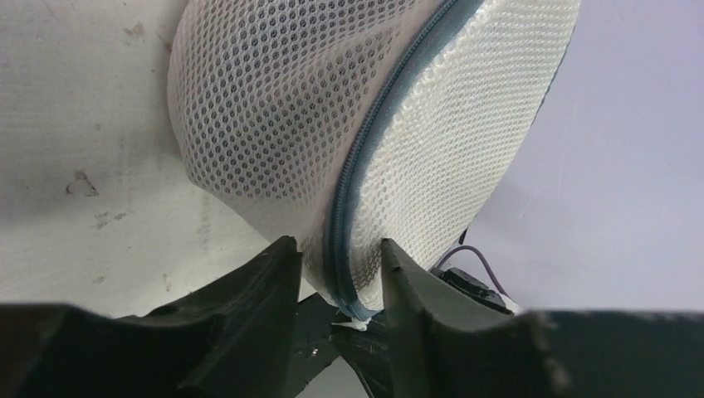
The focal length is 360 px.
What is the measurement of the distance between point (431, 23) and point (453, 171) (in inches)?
2.83

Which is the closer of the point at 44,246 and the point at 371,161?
the point at 371,161

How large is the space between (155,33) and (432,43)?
0.130 meters

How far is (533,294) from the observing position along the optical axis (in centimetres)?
71.9

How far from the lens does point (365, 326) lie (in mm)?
167

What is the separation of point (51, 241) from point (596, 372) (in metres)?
0.201

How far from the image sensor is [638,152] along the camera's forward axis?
1.890 feet

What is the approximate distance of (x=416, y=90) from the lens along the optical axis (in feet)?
0.364

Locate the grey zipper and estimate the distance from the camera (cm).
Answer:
(357, 191), 11.6 cm

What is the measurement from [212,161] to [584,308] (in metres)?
0.747

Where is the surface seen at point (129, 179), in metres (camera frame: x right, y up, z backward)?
(-0.109, 0.012, -0.176)

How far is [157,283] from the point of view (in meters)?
0.211

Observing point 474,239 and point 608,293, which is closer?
point 608,293

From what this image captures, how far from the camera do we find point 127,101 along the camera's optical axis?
163 mm

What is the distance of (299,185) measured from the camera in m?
0.138

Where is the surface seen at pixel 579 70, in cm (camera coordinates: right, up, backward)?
(38.6, 22.5, -59.8)

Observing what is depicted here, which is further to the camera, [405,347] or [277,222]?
[277,222]

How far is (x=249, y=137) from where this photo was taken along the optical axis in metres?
0.147
